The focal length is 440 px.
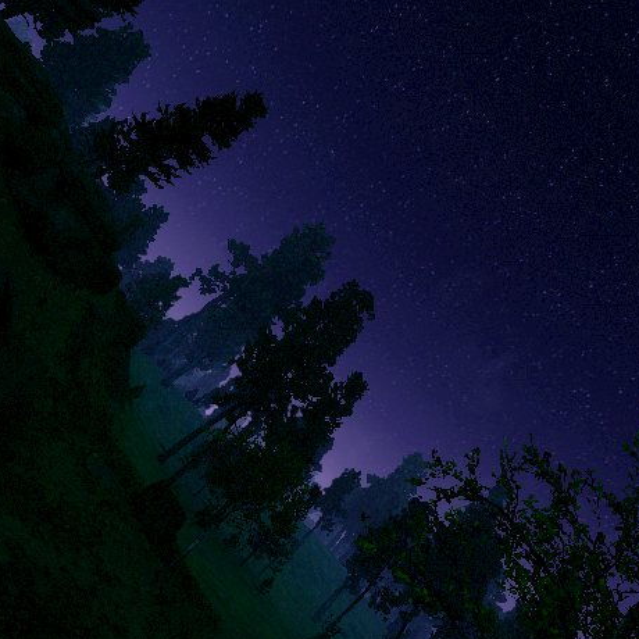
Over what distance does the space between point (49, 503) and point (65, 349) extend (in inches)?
461

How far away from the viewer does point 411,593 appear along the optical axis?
67.4 meters

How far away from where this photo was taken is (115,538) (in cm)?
2223

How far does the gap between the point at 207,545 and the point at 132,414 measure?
21.6 meters

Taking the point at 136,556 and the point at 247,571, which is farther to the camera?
the point at 247,571

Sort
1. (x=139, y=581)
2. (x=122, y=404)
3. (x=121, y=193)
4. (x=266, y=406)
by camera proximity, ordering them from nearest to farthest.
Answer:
(x=139, y=581)
(x=122, y=404)
(x=266, y=406)
(x=121, y=193)

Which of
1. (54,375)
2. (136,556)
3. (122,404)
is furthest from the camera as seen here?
(122,404)

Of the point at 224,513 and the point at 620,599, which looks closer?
the point at 620,599

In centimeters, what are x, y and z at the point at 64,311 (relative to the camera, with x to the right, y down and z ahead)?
(-1492, -24, 2856)

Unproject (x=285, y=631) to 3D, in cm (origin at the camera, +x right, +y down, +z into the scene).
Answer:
(-482, 4477, 6018)

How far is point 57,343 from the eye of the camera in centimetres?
2785

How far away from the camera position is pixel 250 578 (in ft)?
217

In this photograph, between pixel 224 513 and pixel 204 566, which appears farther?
pixel 204 566

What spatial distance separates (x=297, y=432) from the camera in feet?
218

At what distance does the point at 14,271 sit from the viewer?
25.2m

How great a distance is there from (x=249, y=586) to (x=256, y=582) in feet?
19.3

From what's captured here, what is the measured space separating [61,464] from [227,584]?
3339cm

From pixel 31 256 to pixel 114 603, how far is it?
18.2 m

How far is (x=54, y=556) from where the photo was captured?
55.6 ft

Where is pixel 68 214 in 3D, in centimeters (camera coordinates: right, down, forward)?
(-1343, -549, 2675)

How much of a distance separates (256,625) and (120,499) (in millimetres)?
27717

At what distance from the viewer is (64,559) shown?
683 inches

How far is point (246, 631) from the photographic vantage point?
38.1 meters
